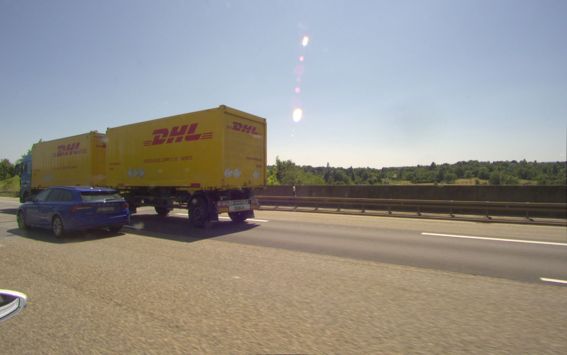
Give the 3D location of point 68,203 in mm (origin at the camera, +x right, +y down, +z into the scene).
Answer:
(-6044, 542, 8133)

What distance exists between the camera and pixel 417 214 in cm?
1365

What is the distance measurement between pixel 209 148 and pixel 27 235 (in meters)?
5.78

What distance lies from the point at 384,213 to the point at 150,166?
10.9 metres

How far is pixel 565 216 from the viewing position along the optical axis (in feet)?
38.2

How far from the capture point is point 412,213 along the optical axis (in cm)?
1397

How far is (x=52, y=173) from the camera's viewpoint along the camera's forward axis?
55.2ft

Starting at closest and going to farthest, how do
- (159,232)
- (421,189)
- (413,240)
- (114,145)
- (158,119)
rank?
(413,240), (159,232), (158,119), (114,145), (421,189)

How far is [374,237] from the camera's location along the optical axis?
846 centimetres

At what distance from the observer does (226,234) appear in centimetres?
886

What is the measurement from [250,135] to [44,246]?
21.9 feet

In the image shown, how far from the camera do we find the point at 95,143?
1440cm

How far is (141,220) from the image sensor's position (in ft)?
39.4

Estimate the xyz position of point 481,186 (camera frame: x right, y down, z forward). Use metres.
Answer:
(8.93, 0.15, 13.12)

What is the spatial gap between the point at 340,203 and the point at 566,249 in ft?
30.5

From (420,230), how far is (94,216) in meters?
9.98

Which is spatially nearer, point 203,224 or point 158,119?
point 203,224

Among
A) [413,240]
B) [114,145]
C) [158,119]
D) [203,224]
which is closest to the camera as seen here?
[413,240]

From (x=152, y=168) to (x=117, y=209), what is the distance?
3.51 m

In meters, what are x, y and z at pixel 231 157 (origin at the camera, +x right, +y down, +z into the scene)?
(-1.76, -0.84, 9.84)

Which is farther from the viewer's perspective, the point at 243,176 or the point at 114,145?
the point at 114,145

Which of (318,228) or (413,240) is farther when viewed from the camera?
(318,228)

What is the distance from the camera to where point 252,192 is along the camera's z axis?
37.2 feet
